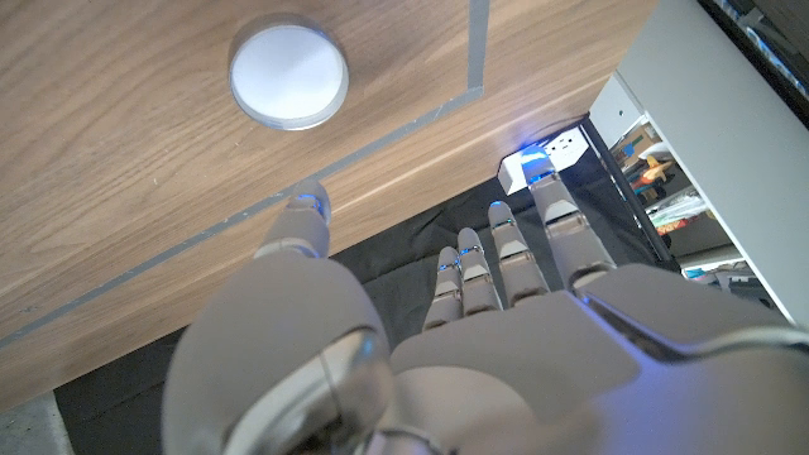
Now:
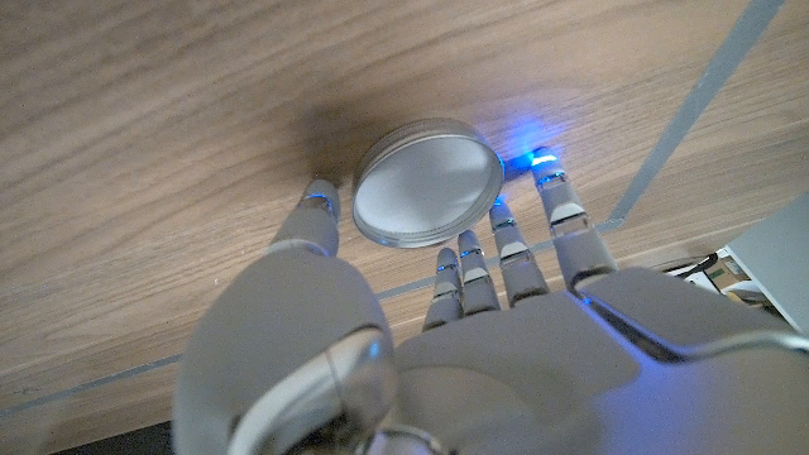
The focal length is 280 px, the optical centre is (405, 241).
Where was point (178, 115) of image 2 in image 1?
[68, 33]
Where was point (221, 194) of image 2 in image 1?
[128, 97]
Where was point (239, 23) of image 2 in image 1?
out of view
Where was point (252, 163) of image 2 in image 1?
[141, 68]
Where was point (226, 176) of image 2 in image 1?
[126, 81]
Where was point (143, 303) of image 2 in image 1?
[102, 209]
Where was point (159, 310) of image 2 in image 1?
[118, 214]
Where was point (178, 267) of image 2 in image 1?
[118, 170]
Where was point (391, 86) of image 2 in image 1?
out of view
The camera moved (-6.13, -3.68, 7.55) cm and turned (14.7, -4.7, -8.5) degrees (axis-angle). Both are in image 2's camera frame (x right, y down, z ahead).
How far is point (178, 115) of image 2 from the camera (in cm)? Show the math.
Match in image 1: (68, 33)
Lens distortion: small, but non-square pixels can throw off triangulation
Estimated depth ≈ 10.2 cm
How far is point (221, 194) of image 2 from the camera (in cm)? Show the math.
Match in image 1: (128, 97)
Lens distortion: small, but non-square pixels can throw off triangulation
Estimated depth ≈ 13.2 cm
